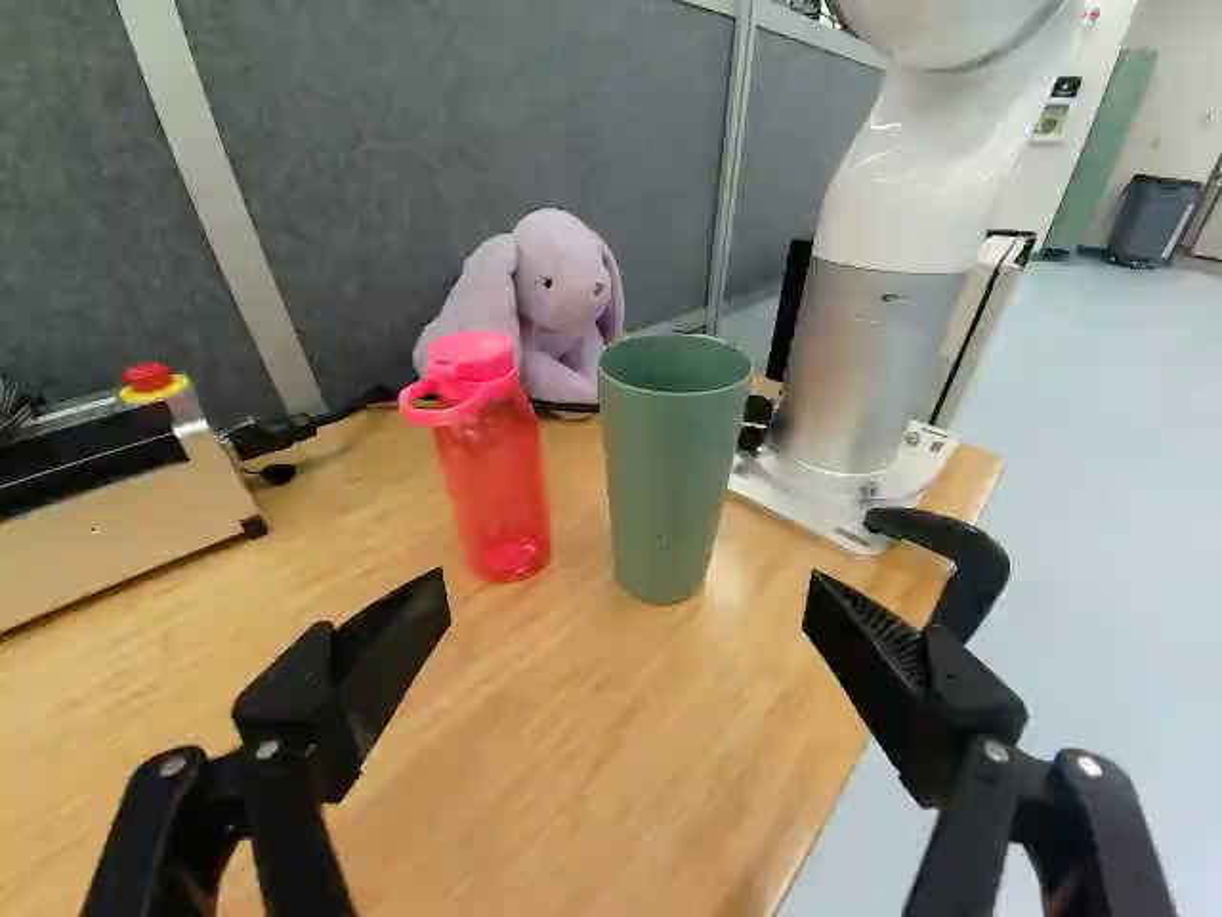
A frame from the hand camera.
<question>which direction in depth does the green cup travel to get to the lilac plush: farther from the camera or closer to it?</question>
<answer>farther</answer>
<question>The pink bottle is the target. Which way does the green cup have to move in the image to reach it, right or left?</question>
<answer>left</answer>
<question>Across the image, toward the curved black clamp, which way does the lilac plush need to go? Left or right?</question>
<answer>right</answer>
<question>Is the green cup narrow enough to fit between gripper fingers that open to 6 inches? True or false?</question>
<answer>true</answer>
<question>In the image, to move the curved black clamp to the pink bottle, is the direction down or up?</question>
<answer>up</answer>
<question>Which way does the pink bottle need to move relative to the camera to reach the lilac plush, farther or closer?</question>
<answer>farther</answer>
